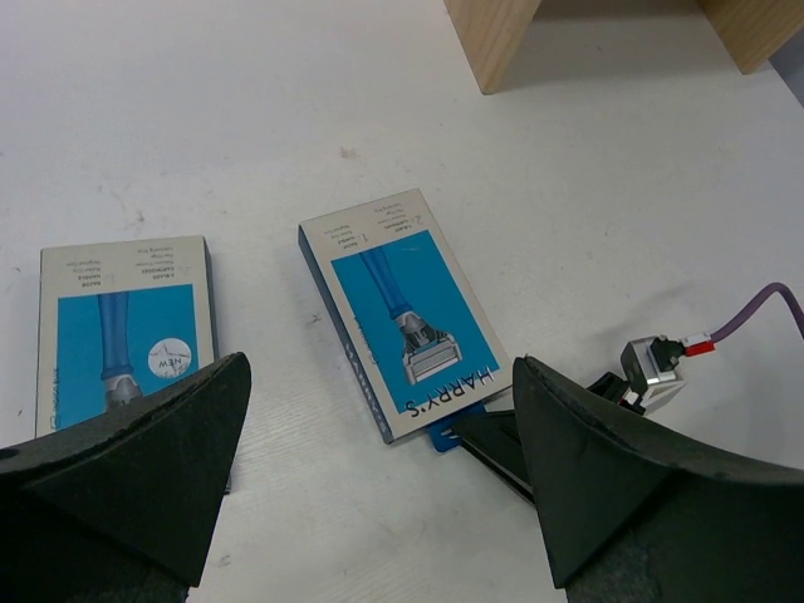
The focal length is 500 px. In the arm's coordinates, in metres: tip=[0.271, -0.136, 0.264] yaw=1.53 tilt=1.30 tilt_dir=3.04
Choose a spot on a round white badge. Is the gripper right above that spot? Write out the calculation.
Round white badge: at (168, 357)
Going straight down, the gripper lands at: (327, 455)
Error right in the picture ≈ -0.116 m
Error up in the picture ≈ 0.058 m
Picture right, in the arm's axes = (cos(yaw), sin(yaw)) = (cos(1.53), sin(1.53)) = (0.041, 0.999)
Picture up, in the arm's axes = (-sin(yaw), cos(yaw)) = (-0.999, 0.041)
Move = error right · picture right + error up · picture up = -0.116 · (0.041, 0.999) + 0.058 · (-0.999, 0.041) = (-0.063, -0.114) m
Target = tip + move = (0.271, -0.136) + (-0.063, -0.114) = (0.208, -0.250) m
Distance to move = √((-0.063)² + (-0.114)²) = 0.130 m
Lined up (within 0.02 m)? 0.130 ≥ 0.02, so no
